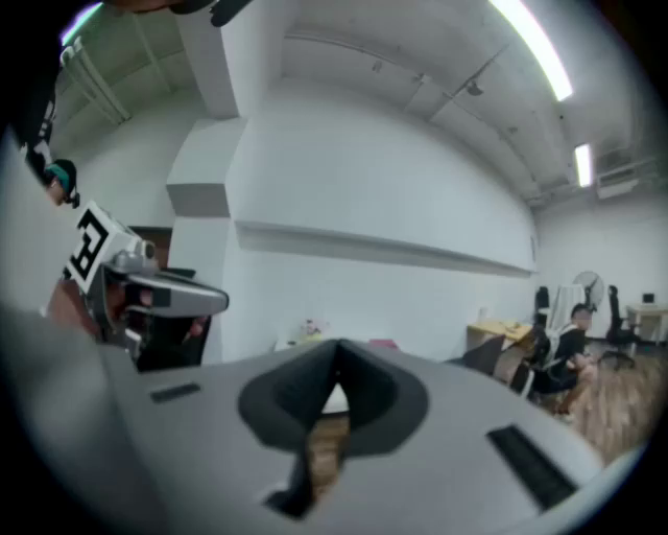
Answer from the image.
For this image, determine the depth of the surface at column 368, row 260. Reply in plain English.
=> From where the picture was taken, the surface at column 368, row 260 is about 115.5cm away.
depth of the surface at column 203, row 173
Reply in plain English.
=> Measured from the camera, the surface at column 203, row 173 is 60.9cm away.
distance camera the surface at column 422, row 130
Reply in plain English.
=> From where the picture was taken, the surface at column 422, row 130 is about 123.0cm away.
